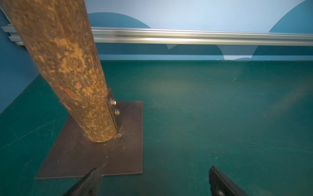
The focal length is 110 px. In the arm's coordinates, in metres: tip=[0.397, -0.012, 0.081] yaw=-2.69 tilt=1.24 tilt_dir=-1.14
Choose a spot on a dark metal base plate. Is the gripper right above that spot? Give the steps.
Dark metal base plate: at (101, 152)
Spot straight below the gripper: (152, 183)
Gap right in the picture ≈ -0.076 m
Gap up in the picture ≈ 0.035 m
Picture right, in the arm's axes = (cos(yaw), sin(yaw)) = (cos(-2.69), sin(-2.69)) = (-0.900, -0.436)
Picture up, in the arm's axes = (-sin(yaw), cos(yaw)) = (0.436, -0.900)
Move = gap right × picture right + gap up × picture up = -0.076 × (-0.900, -0.436) + 0.035 × (0.436, -0.900) = (0.084, 0.002) m
New position = tip + move = (0.397, -0.012) + (0.084, 0.002) = (0.481, -0.010) m
Length of the move = √(0.084² + 0.002²) = 0.084 m
Lined up (within 0.02 m)? 0.084 ≥ 0.02, so no
